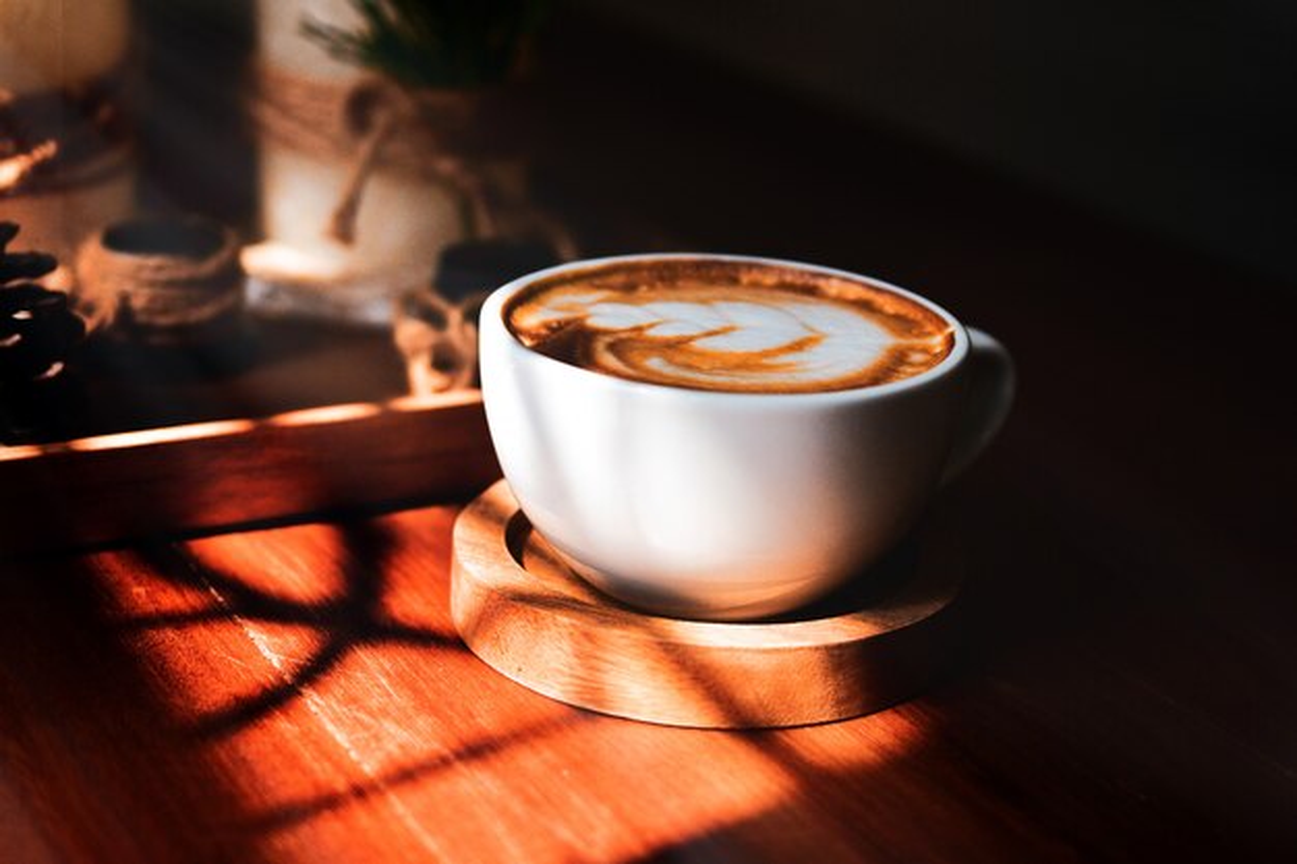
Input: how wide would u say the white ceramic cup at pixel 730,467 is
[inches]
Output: 4.0 inches
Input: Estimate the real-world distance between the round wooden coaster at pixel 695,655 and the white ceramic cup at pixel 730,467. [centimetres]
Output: 4.3 centimetres
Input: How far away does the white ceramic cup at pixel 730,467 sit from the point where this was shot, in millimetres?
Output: 501 millimetres
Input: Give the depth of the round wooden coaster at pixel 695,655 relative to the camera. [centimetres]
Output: 51.3 centimetres
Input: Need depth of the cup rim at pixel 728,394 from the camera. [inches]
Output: 19.6 inches
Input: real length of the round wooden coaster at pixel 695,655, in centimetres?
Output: 10.7 centimetres
